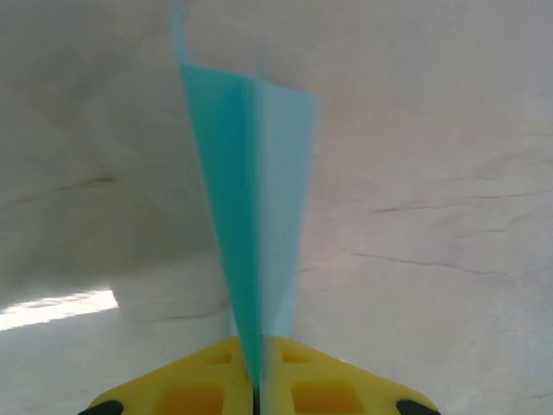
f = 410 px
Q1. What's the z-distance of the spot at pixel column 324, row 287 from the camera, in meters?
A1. About 0.147 m from the camera.

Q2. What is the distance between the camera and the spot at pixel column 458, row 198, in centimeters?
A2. It's 16.7 cm away.

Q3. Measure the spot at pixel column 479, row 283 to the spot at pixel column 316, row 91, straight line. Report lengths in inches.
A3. Around 5.2 in, point to point.

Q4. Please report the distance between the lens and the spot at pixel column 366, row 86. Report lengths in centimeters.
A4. I'd estimate 12.8 cm.

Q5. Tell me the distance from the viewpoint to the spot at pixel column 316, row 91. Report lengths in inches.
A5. I'd say 4.7 in.

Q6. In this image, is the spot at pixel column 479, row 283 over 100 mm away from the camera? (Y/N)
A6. Y

